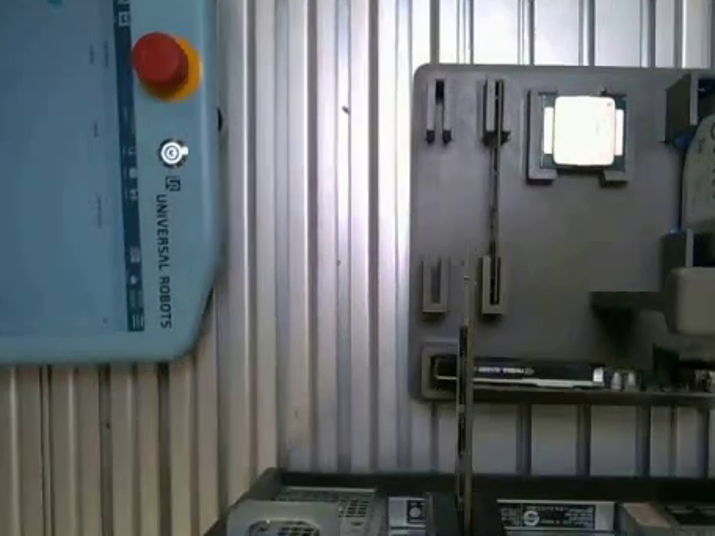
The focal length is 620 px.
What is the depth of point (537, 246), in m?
0.396
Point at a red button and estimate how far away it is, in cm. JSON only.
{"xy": [160, 65], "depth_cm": 34.2}
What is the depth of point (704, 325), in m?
0.259
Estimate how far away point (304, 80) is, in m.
0.402
